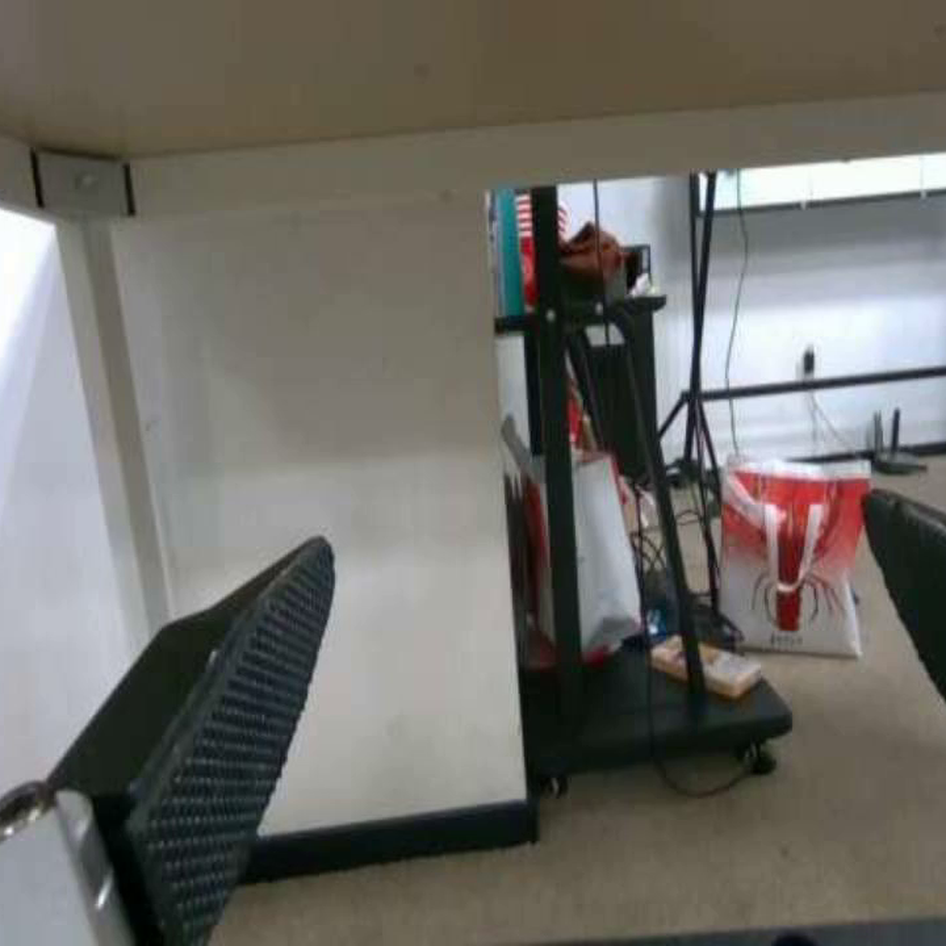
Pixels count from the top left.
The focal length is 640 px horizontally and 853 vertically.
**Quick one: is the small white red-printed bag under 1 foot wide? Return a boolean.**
true

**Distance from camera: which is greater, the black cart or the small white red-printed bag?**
the small white red-printed bag

